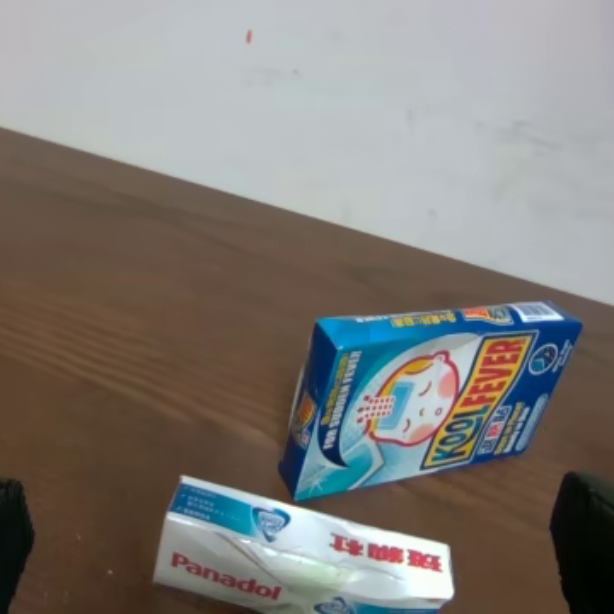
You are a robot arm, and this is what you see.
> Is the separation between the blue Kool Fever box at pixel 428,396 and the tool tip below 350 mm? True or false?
true
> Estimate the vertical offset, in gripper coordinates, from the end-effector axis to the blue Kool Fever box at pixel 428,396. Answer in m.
0.101 m down
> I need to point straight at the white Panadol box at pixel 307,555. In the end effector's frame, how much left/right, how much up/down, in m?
0.013 m right, 0.113 m down
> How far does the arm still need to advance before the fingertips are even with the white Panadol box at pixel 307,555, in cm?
8.4 cm
